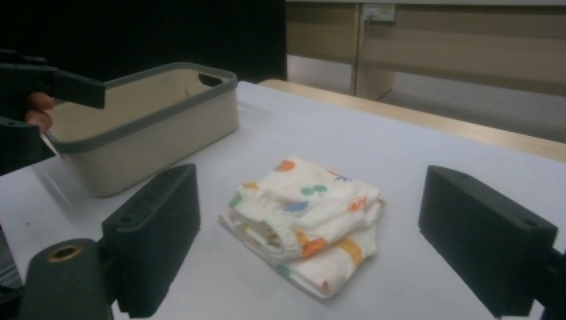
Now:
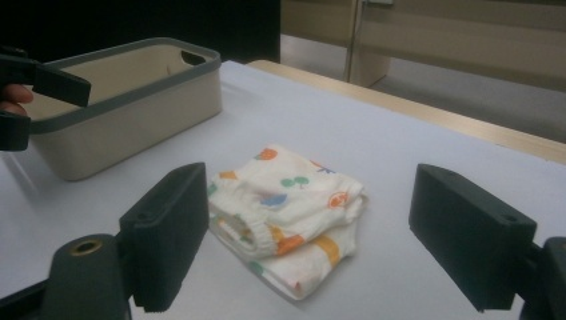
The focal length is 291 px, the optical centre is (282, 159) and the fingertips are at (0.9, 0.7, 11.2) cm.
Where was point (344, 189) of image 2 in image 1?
[362, 195]
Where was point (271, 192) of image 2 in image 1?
[293, 200]
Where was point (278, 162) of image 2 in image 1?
[296, 172]
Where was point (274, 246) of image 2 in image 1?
[299, 248]
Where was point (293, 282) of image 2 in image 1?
[320, 281]
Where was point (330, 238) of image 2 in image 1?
[352, 240]
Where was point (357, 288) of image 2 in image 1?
[381, 287]
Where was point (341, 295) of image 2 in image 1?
[366, 293]
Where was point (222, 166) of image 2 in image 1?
[244, 177]
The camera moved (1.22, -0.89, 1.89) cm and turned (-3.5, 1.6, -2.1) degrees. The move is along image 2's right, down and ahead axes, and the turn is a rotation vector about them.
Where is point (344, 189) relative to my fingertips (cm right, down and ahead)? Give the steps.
Match in image 1: (362, 195)
Lens distortion: small
Without the rotation = (362, 195) rotated by (3.5, -1.6, 2.1) degrees = (352, 180)
Parallax in y = 180 - 189 = -9 px, too small to triangulate
Estimated depth ~ 28.8 cm
Right of the camera = (x - centre x) * depth / focal length = (344 - 282) * 28.8 / 291 = 6.1 cm
Down from the camera = (y - centre y) * depth / focal length = (189 - 159) * 28.8 / 291 = 3.0 cm
Offset = (right, down, depth) - fingertips = (6.1, 3.0, 28.8) - (0.9, 0.7, 11.2) = (5.2, 2.3, 17.6) cm
If I closed now, would that point be between the fingertips? no
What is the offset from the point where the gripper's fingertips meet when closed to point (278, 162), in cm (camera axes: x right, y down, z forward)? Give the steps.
Match in image 1: (296, 172)
Lens distortion: small
Without the rotation = (296, 172) rotated by (3.5, -1.6, 2.1) degrees = (288, 155)
Parallax in x = 288 - 278 = 10 px
Pixels from centre = 288 - 282 = 6 px
Depth = (focal length * move right - pixels from centre * move ahead) / parallax = (291 * 1.22 - 6 * 1.89) / 10 = (355.02 - 11.34) / 10 = 343.68 / 10 = 34.4 cm
Right of the camera = (x - centre x) * depth / focal length = (278 - 282) * 34.4 / 291 = -0.5 cm
Down from the camera = (y - centre y) * depth / focal length = (162 - 159) * 34.4 / 291 = 0.4 cm
Offset = (right, down, depth) - fingertips = (-0.5, 0.4, 34.4) - (0.9, 0.7, 11.2) = (-1.4, -0.3, 23.2) cm
If I closed now, would that point be between the fingertips? no
